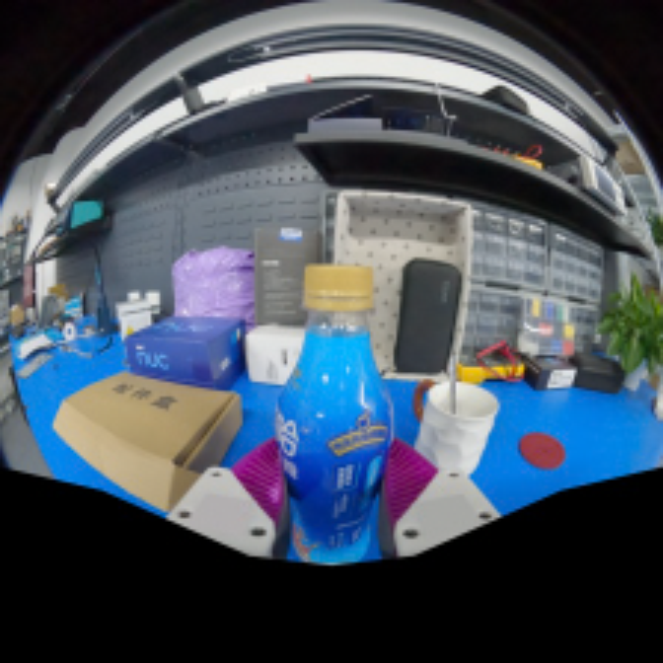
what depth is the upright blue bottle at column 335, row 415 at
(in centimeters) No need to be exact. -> Depth: 9 cm.
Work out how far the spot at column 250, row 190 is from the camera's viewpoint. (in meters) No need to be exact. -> 0.69 m.
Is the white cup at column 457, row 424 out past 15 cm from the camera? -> yes
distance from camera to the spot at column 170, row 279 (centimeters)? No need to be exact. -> Depth: 81 cm.
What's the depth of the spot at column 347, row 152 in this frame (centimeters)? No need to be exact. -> Roughly 42 cm from the viewpoint.
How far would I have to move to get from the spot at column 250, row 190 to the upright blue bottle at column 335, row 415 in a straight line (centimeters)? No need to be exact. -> It comes to 80 cm.
